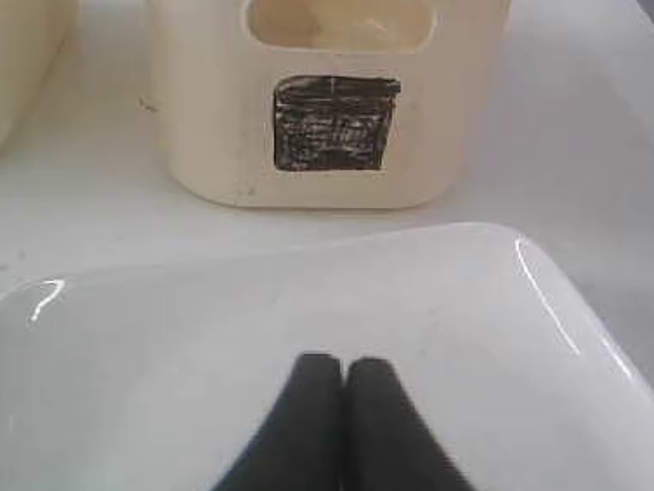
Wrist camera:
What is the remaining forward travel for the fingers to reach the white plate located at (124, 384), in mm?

186

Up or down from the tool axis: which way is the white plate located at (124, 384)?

down

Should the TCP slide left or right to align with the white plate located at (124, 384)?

left

